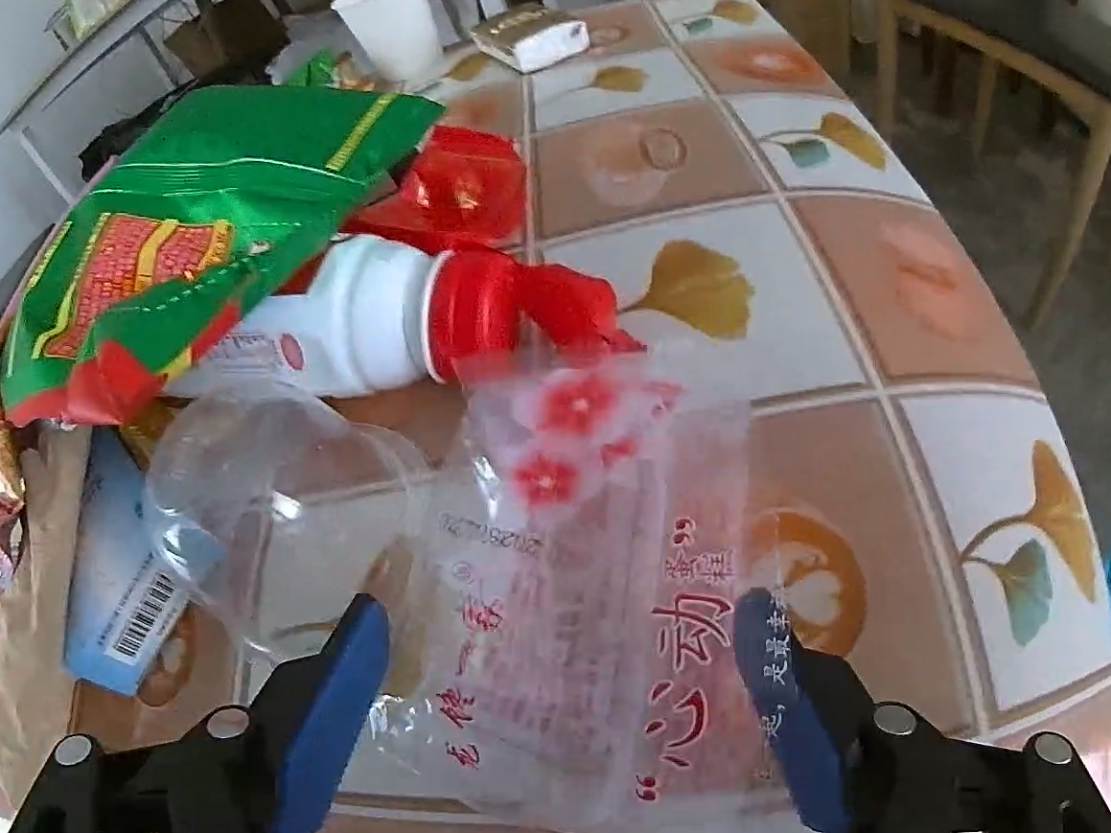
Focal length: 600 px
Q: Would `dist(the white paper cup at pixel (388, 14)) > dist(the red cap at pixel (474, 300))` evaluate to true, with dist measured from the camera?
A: yes
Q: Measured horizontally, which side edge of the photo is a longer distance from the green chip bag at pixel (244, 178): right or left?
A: right
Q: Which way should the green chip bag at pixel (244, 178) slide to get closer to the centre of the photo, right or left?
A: right
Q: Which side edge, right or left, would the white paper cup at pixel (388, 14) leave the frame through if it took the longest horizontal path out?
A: right
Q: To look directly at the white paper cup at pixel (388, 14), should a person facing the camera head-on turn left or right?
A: right
